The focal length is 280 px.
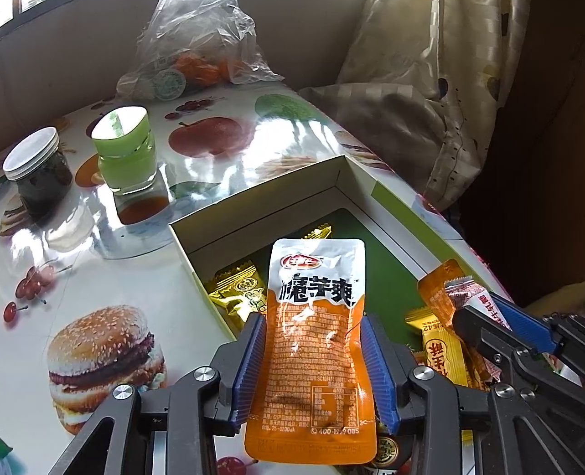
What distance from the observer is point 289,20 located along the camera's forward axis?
0.441 metres

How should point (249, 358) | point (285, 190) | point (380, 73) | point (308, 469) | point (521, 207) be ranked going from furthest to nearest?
point (521, 207), point (380, 73), point (285, 190), point (308, 469), point (249, 358)

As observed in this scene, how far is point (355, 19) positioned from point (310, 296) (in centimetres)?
65.6

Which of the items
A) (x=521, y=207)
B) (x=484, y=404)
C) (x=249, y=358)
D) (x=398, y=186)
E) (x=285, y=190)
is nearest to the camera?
(x=484, y=404)

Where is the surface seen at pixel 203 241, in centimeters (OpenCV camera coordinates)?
(-6.0, 0.2, 18.3)

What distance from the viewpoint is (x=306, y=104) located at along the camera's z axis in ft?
1.154

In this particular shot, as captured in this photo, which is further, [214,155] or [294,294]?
[214,155]

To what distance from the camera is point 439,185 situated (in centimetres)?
49.8

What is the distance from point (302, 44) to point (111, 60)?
38.1 cm

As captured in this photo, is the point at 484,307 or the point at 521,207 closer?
the point at 484,307

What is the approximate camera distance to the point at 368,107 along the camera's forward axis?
0.493 meters

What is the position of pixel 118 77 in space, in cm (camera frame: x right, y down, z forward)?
(-30.1, -27.5, 35.5)

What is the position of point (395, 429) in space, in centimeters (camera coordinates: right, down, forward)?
(2.8, 5.3, 6.1)

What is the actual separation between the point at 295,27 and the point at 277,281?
55.5cm

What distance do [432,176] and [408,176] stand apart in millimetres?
49

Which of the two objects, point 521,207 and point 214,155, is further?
point 521,207

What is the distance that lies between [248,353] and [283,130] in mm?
262

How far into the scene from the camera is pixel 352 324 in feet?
0.408

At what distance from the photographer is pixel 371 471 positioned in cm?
8.4

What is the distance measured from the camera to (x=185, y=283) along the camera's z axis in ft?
0.574

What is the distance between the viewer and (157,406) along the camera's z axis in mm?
65

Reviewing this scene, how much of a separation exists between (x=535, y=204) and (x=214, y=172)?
2.769 feet

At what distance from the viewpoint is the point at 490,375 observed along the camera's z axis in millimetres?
117
